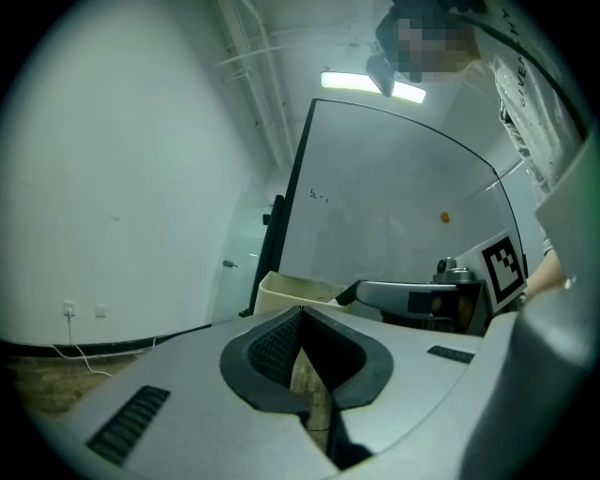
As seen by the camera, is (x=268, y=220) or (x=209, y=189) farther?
(x=209, y=189)

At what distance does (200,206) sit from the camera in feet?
4.811

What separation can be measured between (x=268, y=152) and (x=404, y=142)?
3035 mm

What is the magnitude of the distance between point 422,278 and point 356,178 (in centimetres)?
29.6

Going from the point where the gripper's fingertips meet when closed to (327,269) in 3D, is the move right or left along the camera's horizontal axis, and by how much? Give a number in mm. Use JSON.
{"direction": "right", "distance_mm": 46}

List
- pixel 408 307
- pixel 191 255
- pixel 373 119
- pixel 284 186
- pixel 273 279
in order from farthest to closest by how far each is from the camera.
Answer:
pixel 284 186 > pixel 191 255 > pixel 373 119 > pixel 273 279 > pixel 408 307

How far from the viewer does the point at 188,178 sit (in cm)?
125.2

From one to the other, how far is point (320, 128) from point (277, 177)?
2915 millimetres

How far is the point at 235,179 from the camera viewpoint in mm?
2002

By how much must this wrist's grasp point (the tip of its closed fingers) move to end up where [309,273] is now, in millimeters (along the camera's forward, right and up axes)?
(162, 10, -13)

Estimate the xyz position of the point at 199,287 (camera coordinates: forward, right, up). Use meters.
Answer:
(1.532, -1.292, -0.615)

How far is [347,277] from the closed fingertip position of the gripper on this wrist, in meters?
0.181

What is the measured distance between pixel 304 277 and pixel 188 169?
1768 millimetres

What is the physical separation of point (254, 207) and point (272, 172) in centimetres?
116.3

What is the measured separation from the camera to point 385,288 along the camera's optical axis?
12.0 cm

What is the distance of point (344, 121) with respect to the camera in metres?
0.431

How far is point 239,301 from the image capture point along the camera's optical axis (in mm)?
2137

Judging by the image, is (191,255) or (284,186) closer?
(191,255)

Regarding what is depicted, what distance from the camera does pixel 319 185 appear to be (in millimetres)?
332

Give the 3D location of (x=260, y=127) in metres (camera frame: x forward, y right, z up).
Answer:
(2.247, -0.771, 2.136)

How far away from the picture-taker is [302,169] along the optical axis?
1.148ft

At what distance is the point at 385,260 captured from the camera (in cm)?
27.7

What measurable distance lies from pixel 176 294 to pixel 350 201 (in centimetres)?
188.6

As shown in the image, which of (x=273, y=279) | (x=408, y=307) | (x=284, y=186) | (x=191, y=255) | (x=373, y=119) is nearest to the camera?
(x=408, y=307)

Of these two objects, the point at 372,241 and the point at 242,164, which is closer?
the point at 372,241

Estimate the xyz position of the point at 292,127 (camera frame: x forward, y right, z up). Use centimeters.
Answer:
(243.5, -17.2, 228.8)

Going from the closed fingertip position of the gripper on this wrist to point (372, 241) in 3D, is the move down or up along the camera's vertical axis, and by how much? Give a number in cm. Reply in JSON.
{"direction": "up", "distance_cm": 4.9}
